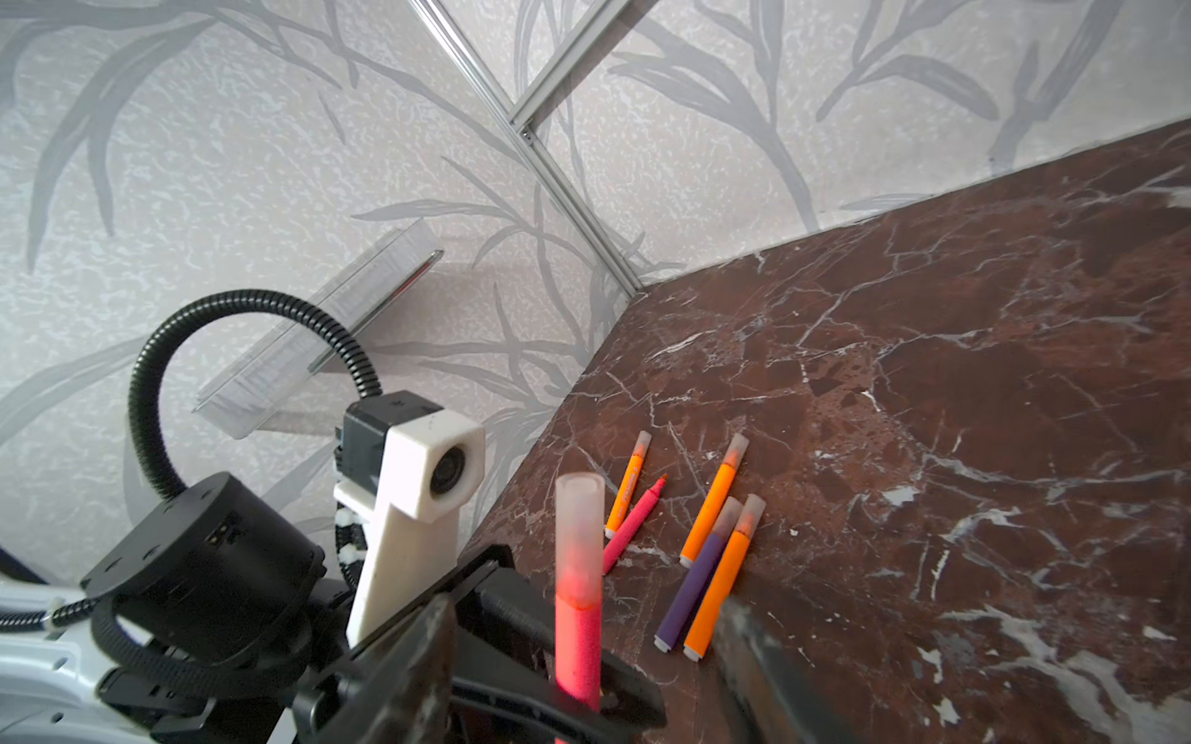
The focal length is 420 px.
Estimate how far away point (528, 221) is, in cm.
82.6
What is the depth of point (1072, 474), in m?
0.249
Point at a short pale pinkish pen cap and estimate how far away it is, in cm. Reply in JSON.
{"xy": [738, 445], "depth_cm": 42.0}
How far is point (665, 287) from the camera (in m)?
0.808
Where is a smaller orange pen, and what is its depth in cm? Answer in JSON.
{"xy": [618, 513], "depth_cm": 46.9}
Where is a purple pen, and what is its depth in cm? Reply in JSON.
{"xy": [696, 580], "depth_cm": 35.4}
